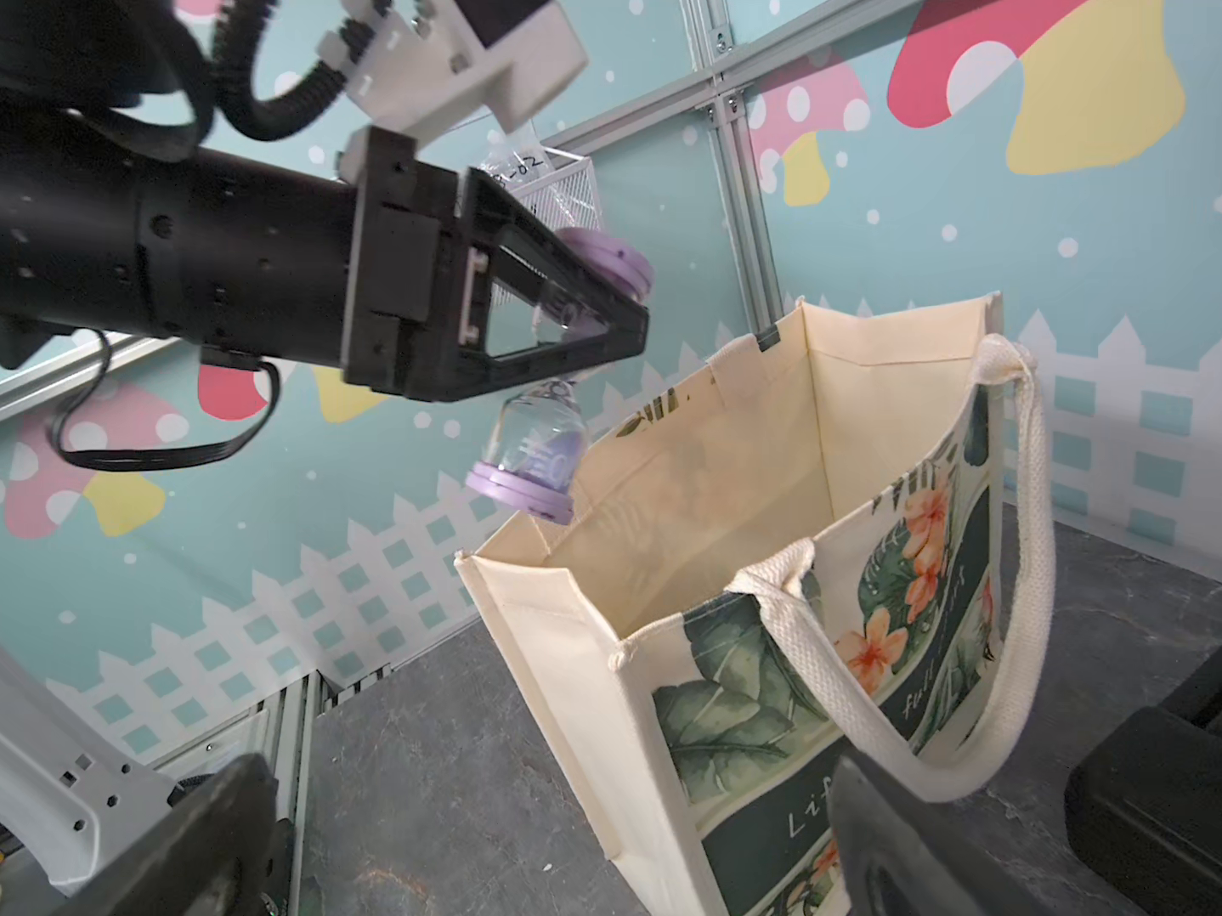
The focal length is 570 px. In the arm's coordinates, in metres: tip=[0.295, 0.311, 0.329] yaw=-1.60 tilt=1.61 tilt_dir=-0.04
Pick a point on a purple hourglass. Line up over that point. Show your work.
Purple hourglass: pixel (532, 461)
Spot straight below the gripper: below the image
Error right in the image ≈ -0.010 m
Error up in the image ≈ 0.130 m
Image right, in the arm's axes = (cos(yaw), sin(yaw)) = (cos(-1.60), sin(-1.60)) = (-0.029, -1.000)
Image up, in the arm's axes = (-sin(yaw), cos(yaw)) = (1.000, -0.029)
Move = error right × image right + error up × image up = -0.010 × (-0.029, -1.000) + 0.130 × (1.000, -0.029) = (0.130, 0.006) m
New position = tip + move = (0.295, 0.311) + (0.130, 0.006) = (0.425, 0.317) m
Distance to move = √(0.130² + 0.006²) = 0.130 m
Lined up before moving (within 0.02 m)? 0.130 ≥ 0.02, so no
